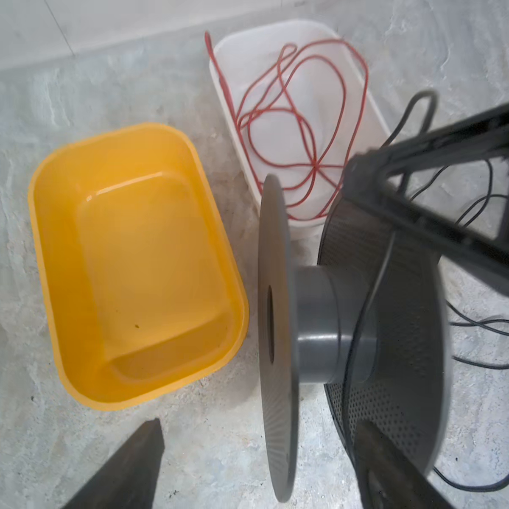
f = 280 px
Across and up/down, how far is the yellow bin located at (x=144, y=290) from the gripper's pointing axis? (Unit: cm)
11.8 cm left, 6.9 cm down
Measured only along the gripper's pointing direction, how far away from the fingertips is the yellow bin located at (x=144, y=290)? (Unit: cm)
20.8 cm
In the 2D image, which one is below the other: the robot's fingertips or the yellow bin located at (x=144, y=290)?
the robot's fingertips
